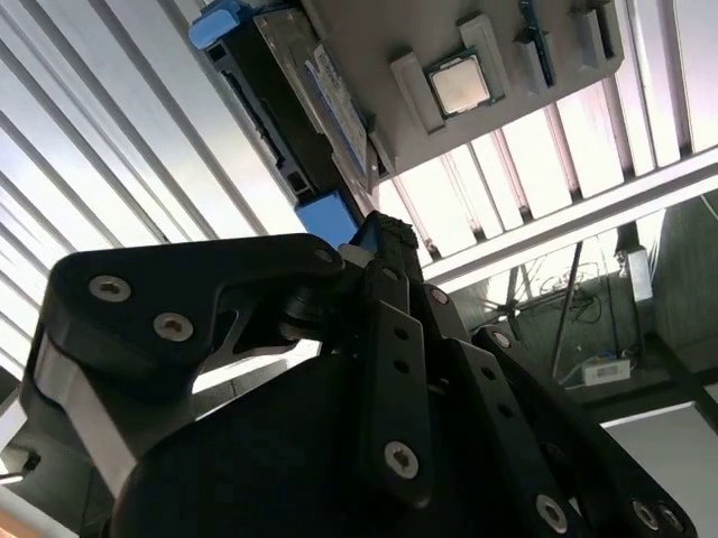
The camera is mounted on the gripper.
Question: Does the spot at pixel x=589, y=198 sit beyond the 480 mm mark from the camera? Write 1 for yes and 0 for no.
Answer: 0

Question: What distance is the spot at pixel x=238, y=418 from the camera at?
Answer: roughly 67 mm

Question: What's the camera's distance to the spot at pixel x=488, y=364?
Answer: roughly 98 mm

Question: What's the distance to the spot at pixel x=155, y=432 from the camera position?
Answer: roughly 67 mm

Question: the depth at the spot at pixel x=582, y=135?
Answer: roughly 323 mm

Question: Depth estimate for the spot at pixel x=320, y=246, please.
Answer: roughly 115 mm

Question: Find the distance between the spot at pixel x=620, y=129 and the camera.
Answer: roughly 322 mm

